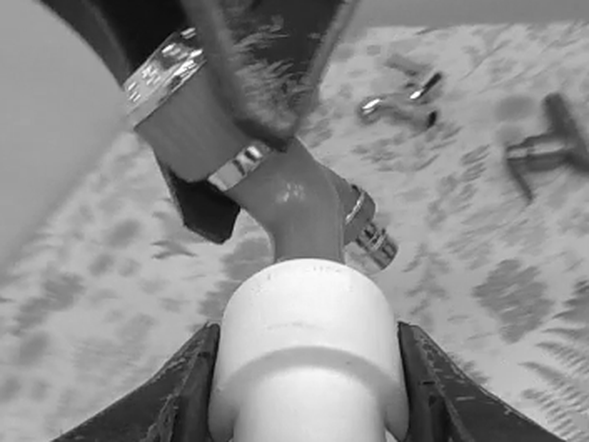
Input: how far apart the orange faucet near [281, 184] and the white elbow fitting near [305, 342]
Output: It's about 55 mm.
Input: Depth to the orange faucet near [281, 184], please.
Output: Maybe 155 mm.
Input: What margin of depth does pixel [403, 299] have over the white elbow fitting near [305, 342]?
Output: by 400 mm
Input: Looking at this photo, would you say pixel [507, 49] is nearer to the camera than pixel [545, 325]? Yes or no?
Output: no
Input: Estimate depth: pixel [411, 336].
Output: Close to 138 mm.
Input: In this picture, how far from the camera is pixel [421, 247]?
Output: Roughly 539 mm from the viewpoint.
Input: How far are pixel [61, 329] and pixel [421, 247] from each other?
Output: Around 344 mm, point to point.
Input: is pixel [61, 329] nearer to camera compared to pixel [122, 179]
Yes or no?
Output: yes
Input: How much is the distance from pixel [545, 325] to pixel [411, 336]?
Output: Just about 352 mm.
